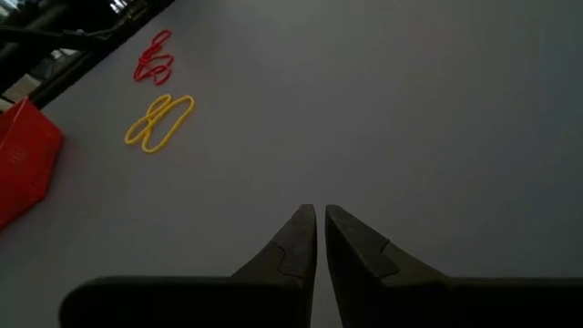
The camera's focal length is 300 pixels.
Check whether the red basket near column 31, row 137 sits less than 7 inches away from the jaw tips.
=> no
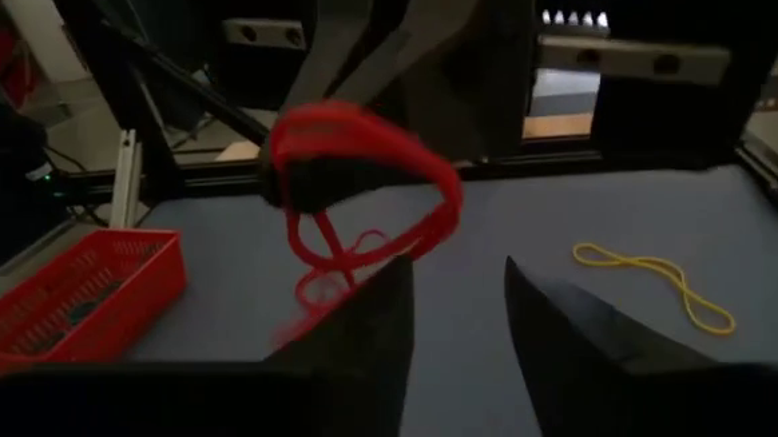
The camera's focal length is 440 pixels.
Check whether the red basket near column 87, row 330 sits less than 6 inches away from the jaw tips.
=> no
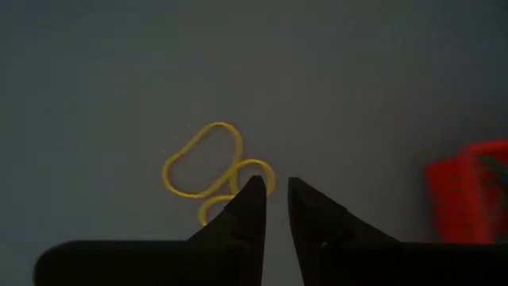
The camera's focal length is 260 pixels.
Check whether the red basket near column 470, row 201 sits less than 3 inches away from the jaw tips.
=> no
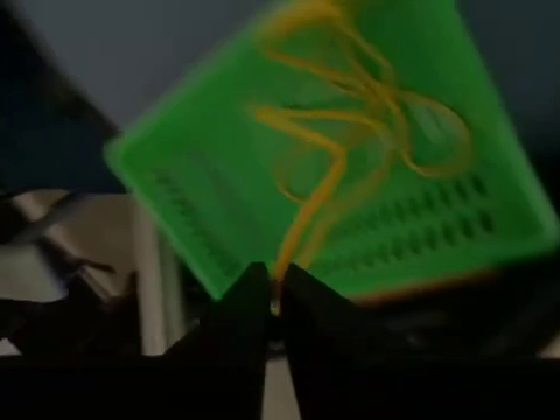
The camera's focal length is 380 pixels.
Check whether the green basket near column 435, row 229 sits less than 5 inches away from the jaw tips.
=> yes
